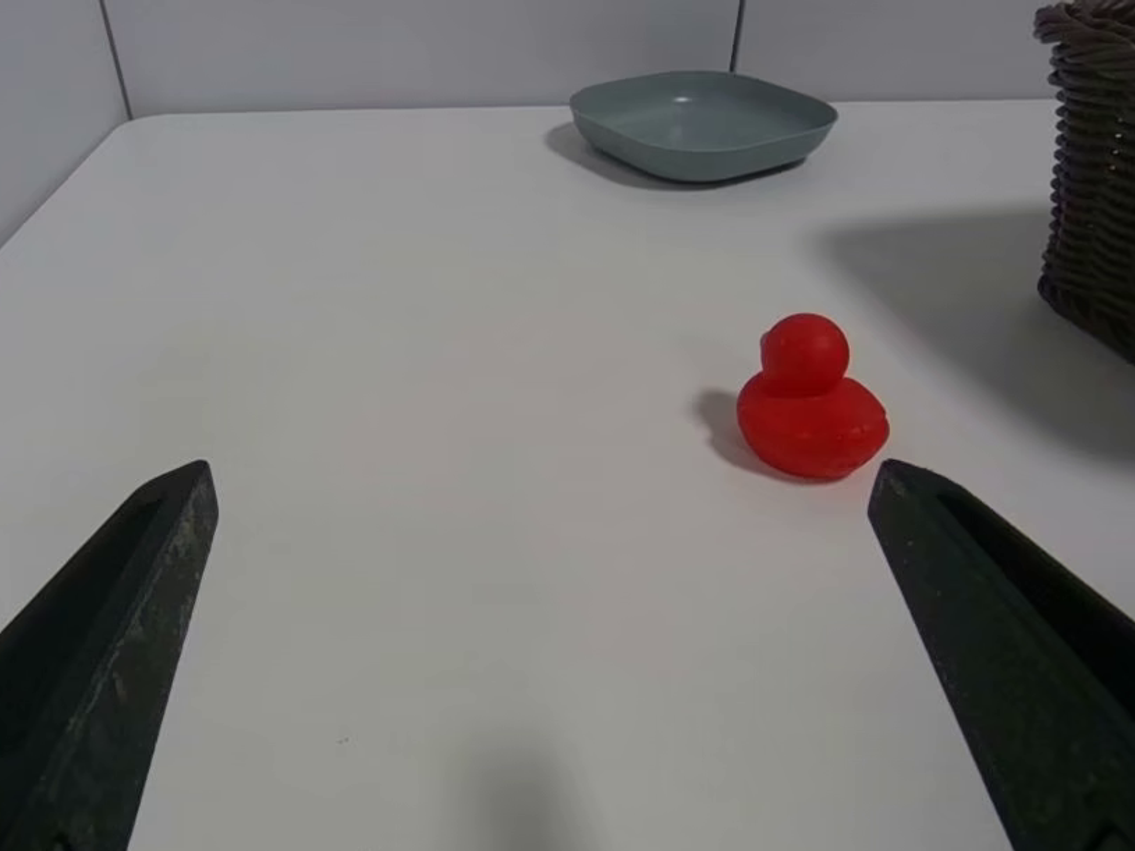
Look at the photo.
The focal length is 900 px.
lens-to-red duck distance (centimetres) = 29
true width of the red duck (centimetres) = 4
